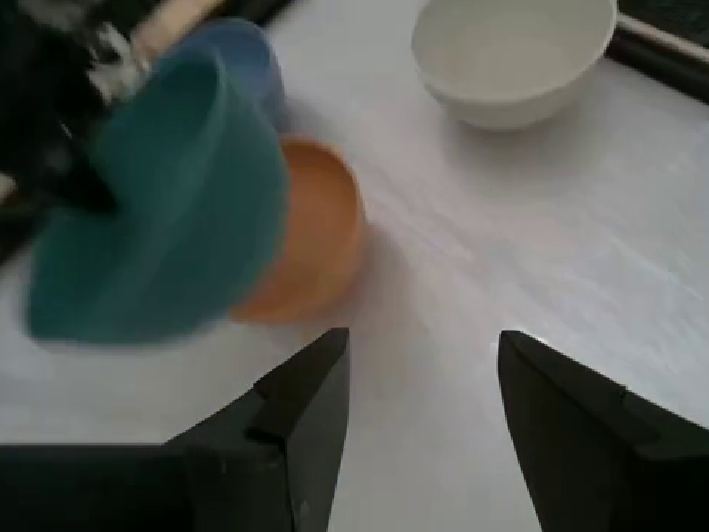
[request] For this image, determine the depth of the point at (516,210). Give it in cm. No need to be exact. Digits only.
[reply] 35
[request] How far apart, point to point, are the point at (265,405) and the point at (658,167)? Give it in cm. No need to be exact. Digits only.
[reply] 36
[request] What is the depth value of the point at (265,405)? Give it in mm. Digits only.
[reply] 70
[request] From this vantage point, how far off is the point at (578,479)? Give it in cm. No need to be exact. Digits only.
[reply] 7
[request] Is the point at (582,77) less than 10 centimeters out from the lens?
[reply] No
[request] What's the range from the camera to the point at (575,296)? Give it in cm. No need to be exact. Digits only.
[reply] 31
